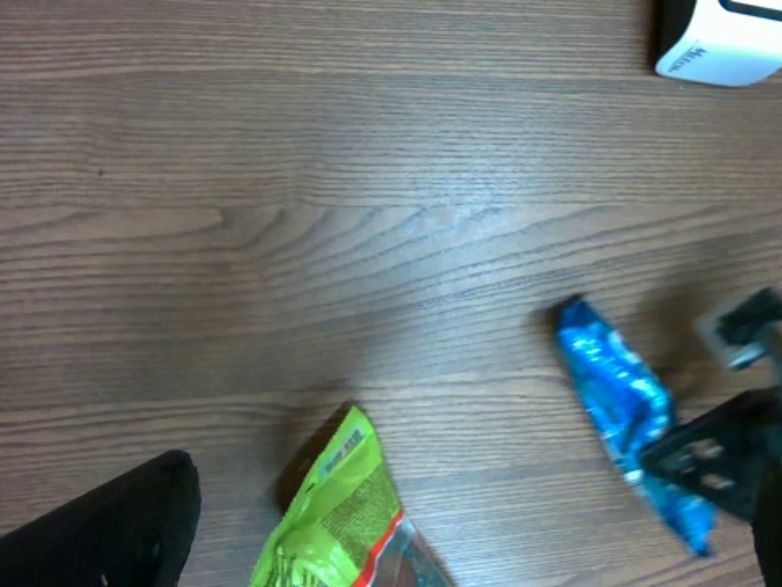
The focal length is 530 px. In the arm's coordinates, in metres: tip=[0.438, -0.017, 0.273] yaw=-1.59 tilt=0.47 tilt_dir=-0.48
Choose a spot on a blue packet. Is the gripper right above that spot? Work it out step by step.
Blue packet: pixel (631, 416)
Where the gripper would land: (381, 327)
Gap right in the image ~ 0.171 m
Gap up in the image ~ -0.062 m
Image right, in the arm's axes = (cos(yaw), sin(yaw)) = (cos(-1.59), sin(-1.59)) = (-0.019, -1.000)
Image up, in the arm's axes = (-sin(yaw), cos(yaw)) = (1.000, -0.019)
Move = gap right * image right + gap up * image up = 0.171 * (-0.019, -1.000) + (-0.062) * (1.000, -0.019) = (-0.065, -0.170) m
Goal = tip + move = (0.438, -0.017) + (-0.065, -0.170) = (0.373, -0.187) m
Length of the move = sqrt((-0.065)**2 + (-0.170)**2) = 0.182 m
Lined up (within 0.02 m)? 0.182 >= 0.02, so no
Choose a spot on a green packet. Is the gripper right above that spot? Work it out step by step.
Green packet: pixel (346, 524)
Where the gripper would land: (381, 327)
Gap right in the image ~ -0.024 m
Gap up in the image ~ -0.110 m
Image right, in the arm's axes = (cos(yaw), sin(yaw)) = (cos(-1.59), sin(-1.59)) = (-0.019, -1.000)
Image up, in the arm's axes = (-sin(yaw), cos(yaw)) = (1.000, -0.019)
Move = gap right * image right + gap up * image up = -0.024 * (-0.019, -1.000) + (-0.110) * (1.000, -0.019) = (-0.110, 0.026) m
Goal = tip + move = (0.438, -0.017) + (-0.110, 0.026) = (0.328, 0.009) m
Length of the move = sqrt((-0.110)**2 + 0.026**2) = 0.113 m
Lined up (within 0.02 m)? 0.113 >= 0.02, so no
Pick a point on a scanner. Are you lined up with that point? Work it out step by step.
Scanner: pixel (735, 33)
Where the gripper would land: (381, 327)
Gap right in the image ~ 0.225 m
Gap up in the image ~ 0.196 m
Image right, in the arm's axes = (cos(yaw), sin(yaw)) = (cos(-1.59), sin(-1.59)) = (-0.019, -1.000)
Image up, in the arm's axes = (-sin(yaw), cos(yaw)) = (1.000, -0.019)
Move = gap right * image right + gap up * image up = 0.225 * (-0.019, -1.000) + 0.196 * (1.000, -0.019) = (0.192, -0.229) m
Goal = tip + move = (0.438, -0.017) + (0.192, -0.229) = (0.630, -0.246) m
Length of the move = sqrt(0.192**2 + (-0.229)**2) = 0.299 m
Lined up (within 0.02 m)? 0.299 >= 0.02, so no
